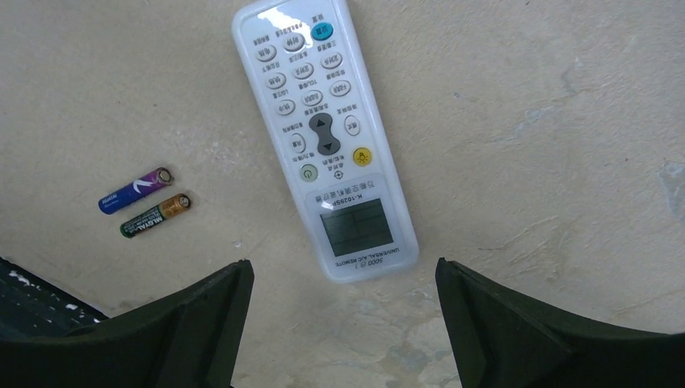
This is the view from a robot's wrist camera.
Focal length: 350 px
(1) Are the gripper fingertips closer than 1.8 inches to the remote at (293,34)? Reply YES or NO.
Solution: NO
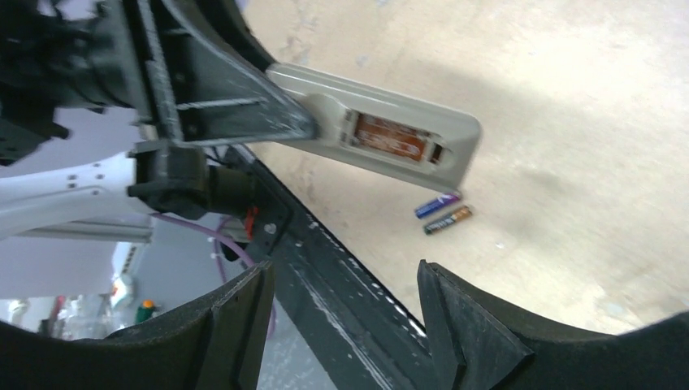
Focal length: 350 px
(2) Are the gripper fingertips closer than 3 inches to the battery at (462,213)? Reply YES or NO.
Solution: NO
